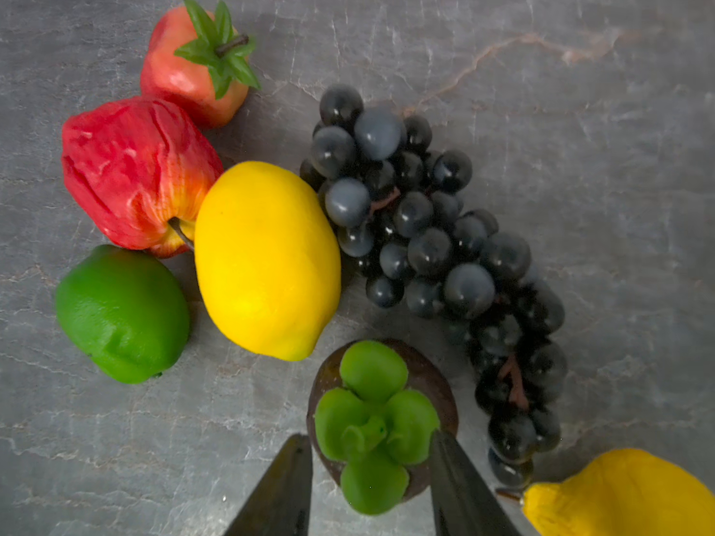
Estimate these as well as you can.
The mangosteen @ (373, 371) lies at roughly 113 mm from the camera.
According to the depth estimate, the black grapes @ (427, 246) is 122 mm from the camera.
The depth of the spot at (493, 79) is 187 mm.
